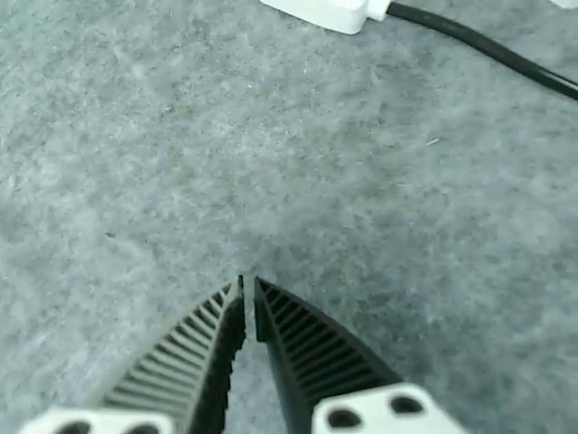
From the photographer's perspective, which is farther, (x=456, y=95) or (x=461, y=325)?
(x=456, y=95)

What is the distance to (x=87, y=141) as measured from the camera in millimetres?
184

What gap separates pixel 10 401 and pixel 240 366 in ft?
0.31

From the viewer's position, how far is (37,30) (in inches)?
8.16

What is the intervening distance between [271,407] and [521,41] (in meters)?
0.17

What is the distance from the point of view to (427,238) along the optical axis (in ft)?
0.48

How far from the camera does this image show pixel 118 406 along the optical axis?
7.8cm

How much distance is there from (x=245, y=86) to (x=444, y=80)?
3.22 inches

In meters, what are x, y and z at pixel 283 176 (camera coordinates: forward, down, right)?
(0.163, -0.016, -0.002)

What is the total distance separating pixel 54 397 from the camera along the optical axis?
15.8 centimetres

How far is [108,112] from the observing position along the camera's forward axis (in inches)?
7.32

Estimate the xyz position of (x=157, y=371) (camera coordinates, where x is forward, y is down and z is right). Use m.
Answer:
(0.088, 0.033, -0.028)

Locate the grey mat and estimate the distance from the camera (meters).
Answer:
(136,136), 0.180 meters

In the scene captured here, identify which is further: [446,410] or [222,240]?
[222,240]

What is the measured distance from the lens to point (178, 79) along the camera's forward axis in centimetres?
18.4

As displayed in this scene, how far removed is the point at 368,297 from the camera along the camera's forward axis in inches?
5.74

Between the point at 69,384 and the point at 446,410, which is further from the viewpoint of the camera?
the point at 69,384
